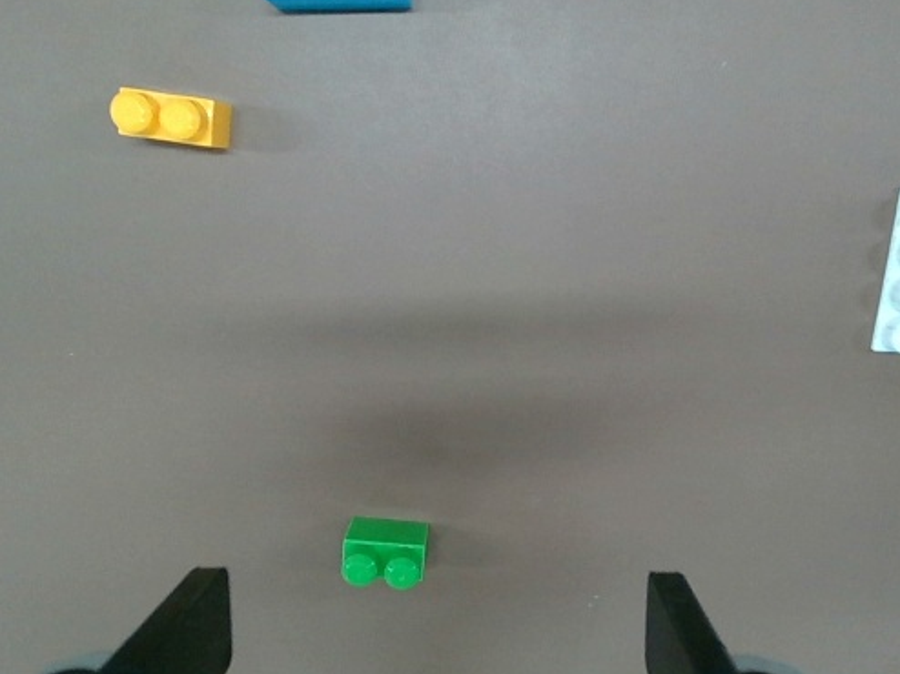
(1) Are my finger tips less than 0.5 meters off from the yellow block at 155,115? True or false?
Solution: True
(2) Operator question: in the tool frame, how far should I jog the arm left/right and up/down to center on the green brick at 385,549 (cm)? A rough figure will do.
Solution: 7 centimeters to the left / 15 centimeters down
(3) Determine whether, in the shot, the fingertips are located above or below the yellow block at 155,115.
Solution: Below
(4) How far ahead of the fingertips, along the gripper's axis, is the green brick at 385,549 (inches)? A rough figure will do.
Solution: 14 inches
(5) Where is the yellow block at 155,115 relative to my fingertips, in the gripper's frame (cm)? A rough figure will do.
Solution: 21 centimeters to the left / 17 centimeters up / 31 centimeters forward
